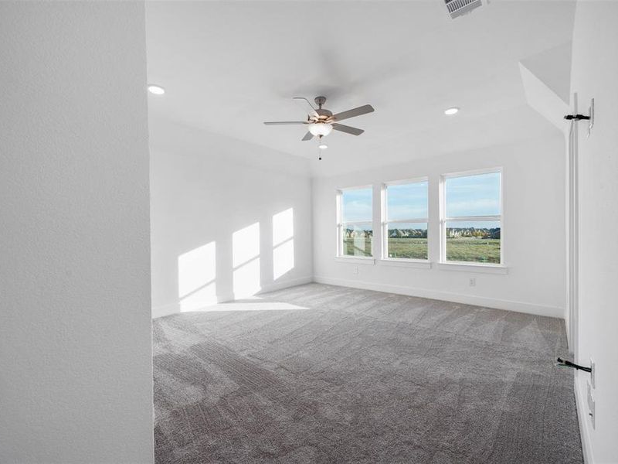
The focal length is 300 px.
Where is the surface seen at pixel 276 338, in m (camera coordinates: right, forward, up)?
(-0.37, 3.46, -1.21)

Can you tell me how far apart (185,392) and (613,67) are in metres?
3.01

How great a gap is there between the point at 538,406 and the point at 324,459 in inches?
61.1

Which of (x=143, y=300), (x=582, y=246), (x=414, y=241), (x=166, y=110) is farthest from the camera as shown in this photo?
(x=414, y=241)

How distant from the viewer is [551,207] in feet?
13.0

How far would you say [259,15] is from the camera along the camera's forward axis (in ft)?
7.34

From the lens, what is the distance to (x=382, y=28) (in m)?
2.37

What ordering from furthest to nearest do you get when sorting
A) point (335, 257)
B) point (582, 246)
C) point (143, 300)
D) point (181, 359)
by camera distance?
point (335, 257), point (181, 359), point (582, 246), point (143, 300)

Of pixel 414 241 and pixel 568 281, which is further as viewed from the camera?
pixel 414 241

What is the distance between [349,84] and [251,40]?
1180 millimetres

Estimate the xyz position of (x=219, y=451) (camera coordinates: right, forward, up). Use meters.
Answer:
(-0.50, 1.72, -1.24)

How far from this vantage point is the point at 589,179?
5.11 feet

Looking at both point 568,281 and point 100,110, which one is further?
point 568,281

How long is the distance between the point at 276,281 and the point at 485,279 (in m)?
3.74

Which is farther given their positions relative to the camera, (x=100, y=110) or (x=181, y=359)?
(x=181, y=359)

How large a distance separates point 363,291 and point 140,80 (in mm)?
5334

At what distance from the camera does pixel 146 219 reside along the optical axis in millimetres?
1006

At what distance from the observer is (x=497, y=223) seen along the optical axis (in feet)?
14.9

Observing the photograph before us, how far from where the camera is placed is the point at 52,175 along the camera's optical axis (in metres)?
0.84

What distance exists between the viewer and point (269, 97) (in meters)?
3.54

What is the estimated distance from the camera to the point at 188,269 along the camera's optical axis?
15.7ft

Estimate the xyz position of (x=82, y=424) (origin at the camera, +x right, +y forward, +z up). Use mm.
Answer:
(-652, 878, -553)

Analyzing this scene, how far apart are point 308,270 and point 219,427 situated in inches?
199
